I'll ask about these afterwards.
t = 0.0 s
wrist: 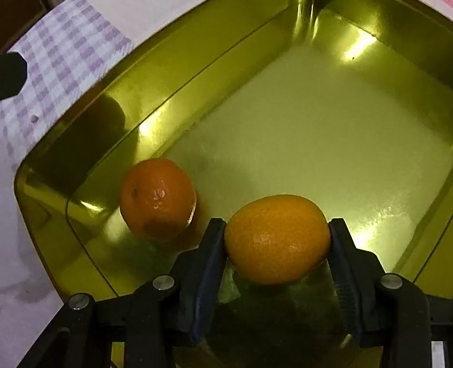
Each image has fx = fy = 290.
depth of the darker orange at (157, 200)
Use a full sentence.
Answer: From where the picture was taken, the darker orange at (157, 200) is about 12.3 centimetres away.
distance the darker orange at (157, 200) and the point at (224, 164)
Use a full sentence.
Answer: In the real scene, the darker orange at (157, 200) and the point at (224, 164) are separated by 4.7 centimetres, point to point.
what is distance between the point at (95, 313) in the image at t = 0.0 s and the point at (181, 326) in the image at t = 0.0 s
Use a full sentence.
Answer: From the point at (95, 313) in the image at t = 0.0 s to the point at (181, 326) in the image at t = 0.0 s it is 2.7 centimetres.
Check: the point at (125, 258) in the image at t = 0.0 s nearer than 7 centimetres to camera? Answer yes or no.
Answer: No.
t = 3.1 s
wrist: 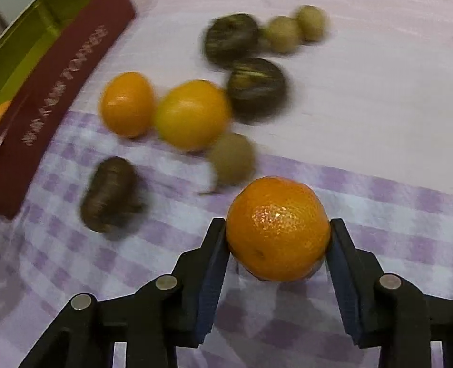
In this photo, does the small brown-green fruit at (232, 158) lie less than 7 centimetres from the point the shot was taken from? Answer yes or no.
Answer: No.
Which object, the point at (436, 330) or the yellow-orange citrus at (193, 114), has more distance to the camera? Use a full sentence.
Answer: Of the pair the point at (436, 330) and the yellow-orange citrus at (193, 114), the one farther out is the yellow-orange citrus at (193, 114).
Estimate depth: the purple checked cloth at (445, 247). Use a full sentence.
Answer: The depth of the purple checked cloth at (445, 247) is 10.9 centimetres.
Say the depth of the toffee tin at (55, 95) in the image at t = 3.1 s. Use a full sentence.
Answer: Along the camera's viewing axis, the toffee tin at (55, 95) in the image at t = 3.1 s is 19.7 centimetres out.
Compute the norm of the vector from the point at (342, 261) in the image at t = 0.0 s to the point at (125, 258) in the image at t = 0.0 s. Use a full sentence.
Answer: The point at (342, 261) in the image at t = 0.0 s and the point at (125, 258) in the image at t = 0.0 s are 11.1 centimetres apart.
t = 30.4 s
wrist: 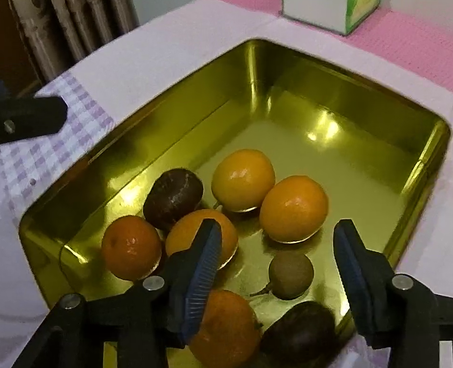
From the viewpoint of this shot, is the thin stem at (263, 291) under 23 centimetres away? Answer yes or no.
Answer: Yes.
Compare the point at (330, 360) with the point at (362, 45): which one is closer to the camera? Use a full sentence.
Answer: Between the point at (330, 360) and the point at (362, 45), the one closer to the camera is the point at (330, 360).
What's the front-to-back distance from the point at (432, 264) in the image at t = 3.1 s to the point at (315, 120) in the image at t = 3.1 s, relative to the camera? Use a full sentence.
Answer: How much farther the point at (315, 120) in the image at t = 3.1 s is than the point at (432, 264) in the image at t = 3.1 s from the camera: 4.5 centimetres.
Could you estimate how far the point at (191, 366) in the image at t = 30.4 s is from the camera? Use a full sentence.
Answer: The distance from the camera to the point at (191, 366) in the image at t = 30.4 s is 14.0 centimetres.
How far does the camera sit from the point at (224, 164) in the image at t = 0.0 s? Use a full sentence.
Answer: Relative to the camera, the point at (224, 164) in the image at t = 0.0 s sits at a depth of 15.6 centimetres.
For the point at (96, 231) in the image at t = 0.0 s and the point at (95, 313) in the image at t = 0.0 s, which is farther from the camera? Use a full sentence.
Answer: Between the point at (96, 231) in the image at t = 0.0 s and the point at (95, 313) in the image at t = 0.0 s, the more distant from the lens is the point at (96, 231) in the image at t = 0.0 s.
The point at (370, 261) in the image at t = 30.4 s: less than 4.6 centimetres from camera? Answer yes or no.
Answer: No.
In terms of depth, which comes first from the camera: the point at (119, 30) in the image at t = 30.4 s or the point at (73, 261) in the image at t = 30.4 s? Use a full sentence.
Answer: Between the point at (73, 261) in the image at t = 30.4 s and the point at (119, 30) in the image at t = 30.4 s, the nearer to the camera turns out to be the point at (73, 261) in the image at t = 30.4 s.
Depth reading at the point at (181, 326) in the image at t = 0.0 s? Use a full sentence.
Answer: Seen from the camera, the point at (181, 326) in the image at t = 0.0 s lies at a depth of 7.2 centimetres.
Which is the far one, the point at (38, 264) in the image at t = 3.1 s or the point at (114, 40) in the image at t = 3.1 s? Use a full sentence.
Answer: Comparing the point at (38, 264) in the image at t = 3.1 s with the point at (114, 40) in the image at t = 3.1 s, the object at greater depth is the point at (114, 40) in the image at t = 3.1 s.
